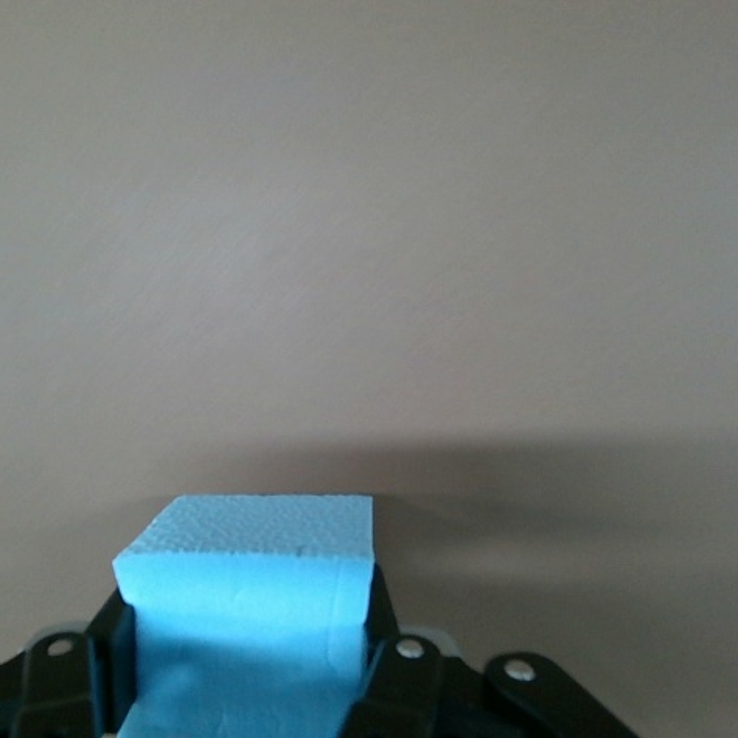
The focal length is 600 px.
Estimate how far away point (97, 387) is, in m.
0.20
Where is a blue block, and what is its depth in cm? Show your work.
Position in the image: (249, 586)
Edges: (137, 620), (364, 620)
Size in pixels = 364 - 137 = 227 px
Physical size ≈ 4.9 cm
Depth = focal length × physical size / size in pixels = 600 × 4.9 / 227 = 13.0 cm
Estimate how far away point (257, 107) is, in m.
0.19
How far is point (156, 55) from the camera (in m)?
0.20
